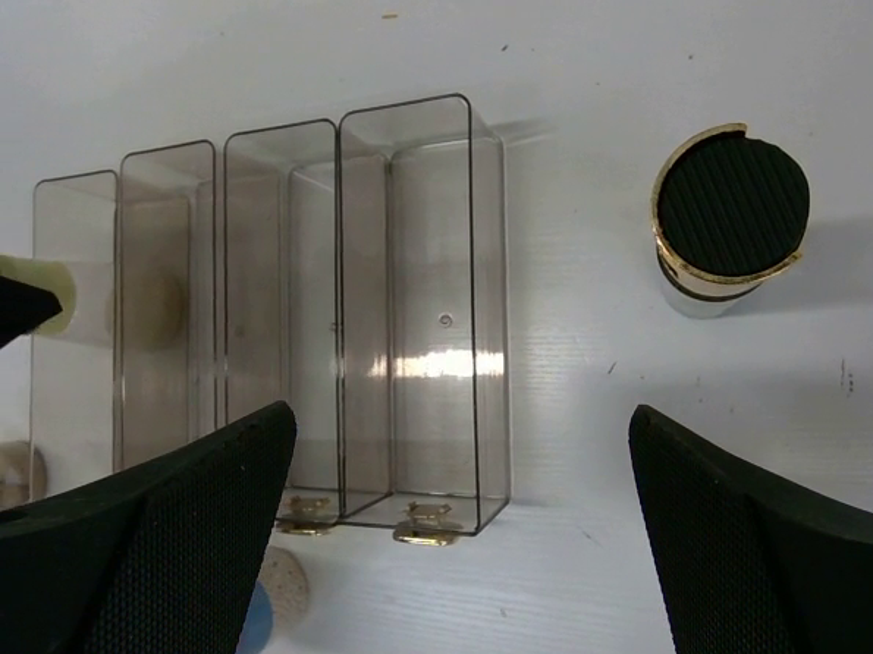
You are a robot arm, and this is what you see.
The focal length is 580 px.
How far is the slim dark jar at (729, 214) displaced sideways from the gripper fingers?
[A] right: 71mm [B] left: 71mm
A
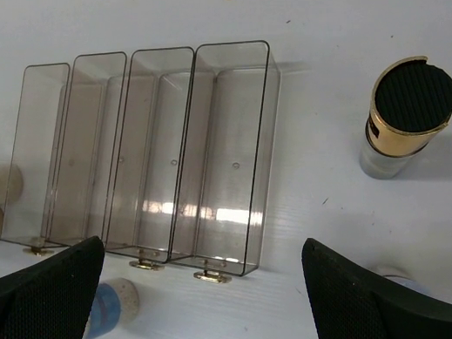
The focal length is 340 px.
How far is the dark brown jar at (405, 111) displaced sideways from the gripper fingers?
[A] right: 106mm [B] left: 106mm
A
